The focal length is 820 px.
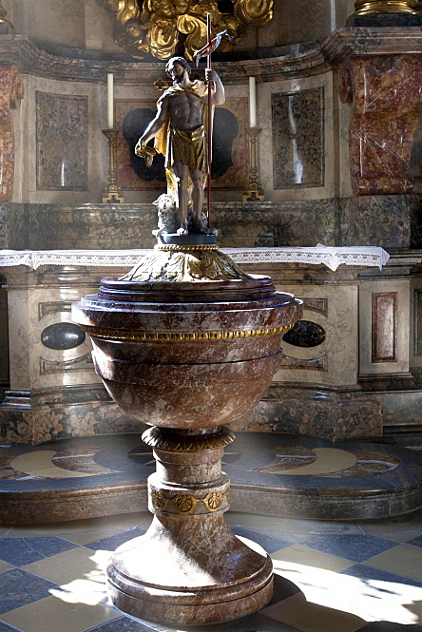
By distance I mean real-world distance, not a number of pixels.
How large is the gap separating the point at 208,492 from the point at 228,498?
0.41 feet

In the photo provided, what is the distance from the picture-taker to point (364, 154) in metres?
5.33

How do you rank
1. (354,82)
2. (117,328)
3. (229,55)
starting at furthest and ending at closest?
(229,55), (354,82), (117,328)

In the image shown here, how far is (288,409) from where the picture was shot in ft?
16.9

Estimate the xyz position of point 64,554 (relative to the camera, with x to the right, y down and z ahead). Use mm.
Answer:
(-649, 1051, 3634)

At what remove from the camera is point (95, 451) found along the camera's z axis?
474 cm

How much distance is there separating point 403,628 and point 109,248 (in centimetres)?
357

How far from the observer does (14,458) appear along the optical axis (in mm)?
4579

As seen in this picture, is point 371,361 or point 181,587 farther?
point 371,361

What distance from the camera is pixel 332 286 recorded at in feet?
16.7

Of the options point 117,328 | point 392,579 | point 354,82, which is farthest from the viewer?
point 354,82

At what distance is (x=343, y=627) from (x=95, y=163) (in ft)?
13.2

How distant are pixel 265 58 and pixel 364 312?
6.76ft

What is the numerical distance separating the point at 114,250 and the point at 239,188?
50.0 inches

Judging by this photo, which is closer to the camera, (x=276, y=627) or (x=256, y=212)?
(x=276, y=627)

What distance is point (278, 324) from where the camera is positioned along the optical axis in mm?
2990

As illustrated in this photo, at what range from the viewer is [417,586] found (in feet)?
10.9

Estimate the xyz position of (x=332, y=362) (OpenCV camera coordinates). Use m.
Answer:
(0.75, 0.29, 5.12)

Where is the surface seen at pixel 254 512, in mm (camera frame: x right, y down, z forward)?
(217, 989, 4171)

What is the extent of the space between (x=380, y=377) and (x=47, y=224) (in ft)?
8.31

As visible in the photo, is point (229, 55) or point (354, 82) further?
point (229, 55)

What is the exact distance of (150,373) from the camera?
2.89m

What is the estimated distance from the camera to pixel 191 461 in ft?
10.2
